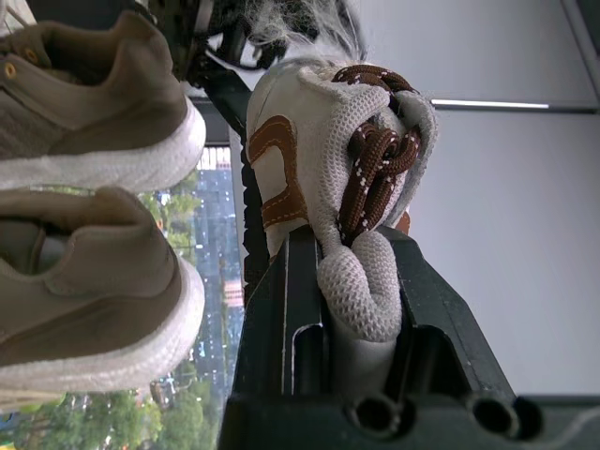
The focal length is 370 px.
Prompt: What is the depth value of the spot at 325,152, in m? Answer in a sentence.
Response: The spot at 325,152 lies at roughly 0.075 m from the camera.

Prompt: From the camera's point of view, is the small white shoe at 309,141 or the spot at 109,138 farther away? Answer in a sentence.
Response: In terms of distance to the camera, between the spot at 109,138 and the small white shoe at 309,141 the larger belongs to the spot at 109,138.

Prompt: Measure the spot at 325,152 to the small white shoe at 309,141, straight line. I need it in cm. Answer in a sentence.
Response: The Euclidean distance from the spot at 325,152 to the small white shoe at 309,141 measures 0.9 cm.

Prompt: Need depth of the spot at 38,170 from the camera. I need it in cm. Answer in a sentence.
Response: From where the picture was taken, the spot at 38,170 is about 24.9 cm away.

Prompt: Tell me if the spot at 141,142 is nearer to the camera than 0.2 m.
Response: No.

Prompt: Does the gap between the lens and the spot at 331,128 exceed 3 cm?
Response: Yes.

